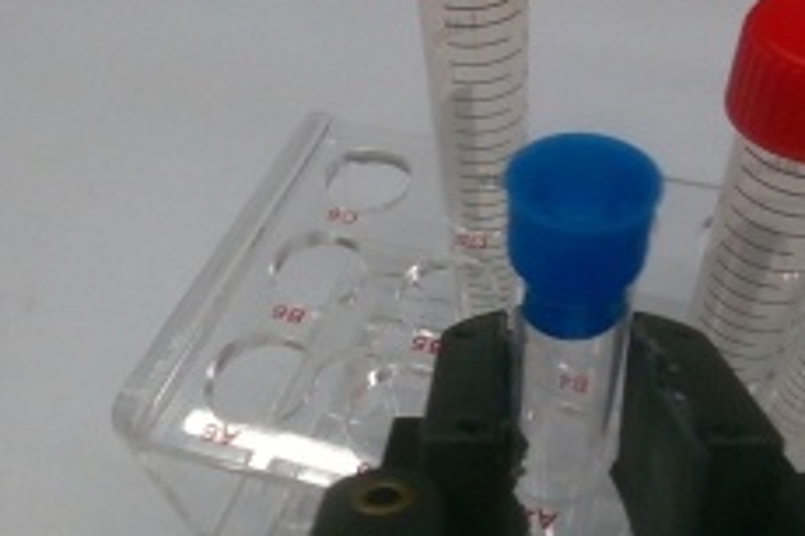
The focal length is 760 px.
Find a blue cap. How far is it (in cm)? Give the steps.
Position in the image: (582, 183)
Endpoints: (582, 134), (582, 338)
Apparent size = 338 - 134 = 204 px
True size ≈ 1.9 cm
Depth = focal length · true size / apparent size = 760 · 1.9 / 204 = 7.1 cm
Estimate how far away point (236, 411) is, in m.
0.117
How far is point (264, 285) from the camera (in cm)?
13.0
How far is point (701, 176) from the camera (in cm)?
25.0
